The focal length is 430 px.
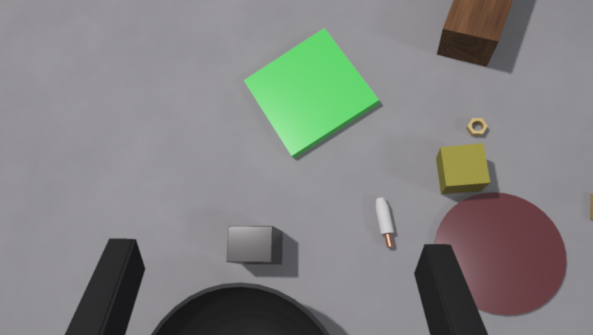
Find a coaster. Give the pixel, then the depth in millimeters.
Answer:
(505, 252), 320 millimeters

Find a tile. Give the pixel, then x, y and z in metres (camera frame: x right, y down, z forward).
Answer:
[310,92], at (0.012, -0.065, 0.377)

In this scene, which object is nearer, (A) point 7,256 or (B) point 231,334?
(B) point 231,334

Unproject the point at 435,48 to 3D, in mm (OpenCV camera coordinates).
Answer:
(120, -103, 376)

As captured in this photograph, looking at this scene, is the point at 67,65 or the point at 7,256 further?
the point at 67,65

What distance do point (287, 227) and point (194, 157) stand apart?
4.31 inches

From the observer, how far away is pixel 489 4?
334 millimetres

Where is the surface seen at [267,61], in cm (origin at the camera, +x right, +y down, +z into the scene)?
(-2.7, -10.0, 40.4)

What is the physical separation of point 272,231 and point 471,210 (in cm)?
15.2

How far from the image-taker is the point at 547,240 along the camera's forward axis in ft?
1.039

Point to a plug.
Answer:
(384,220)

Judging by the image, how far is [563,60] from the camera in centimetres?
35.3

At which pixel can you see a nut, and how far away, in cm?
[478, 122], 34.8 cm

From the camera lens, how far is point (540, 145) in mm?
339

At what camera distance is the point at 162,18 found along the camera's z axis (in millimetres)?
441

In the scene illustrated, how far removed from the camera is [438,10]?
1.262 ft

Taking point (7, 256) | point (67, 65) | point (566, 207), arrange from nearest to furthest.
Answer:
1. point (566, 207)
2. point (7, 256)
3. point (67, 65)

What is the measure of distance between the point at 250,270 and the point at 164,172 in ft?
0.403

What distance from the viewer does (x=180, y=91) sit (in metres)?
0.414

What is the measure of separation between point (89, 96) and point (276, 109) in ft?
0.659

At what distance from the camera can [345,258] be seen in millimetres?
344

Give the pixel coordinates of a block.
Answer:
(254, 245)
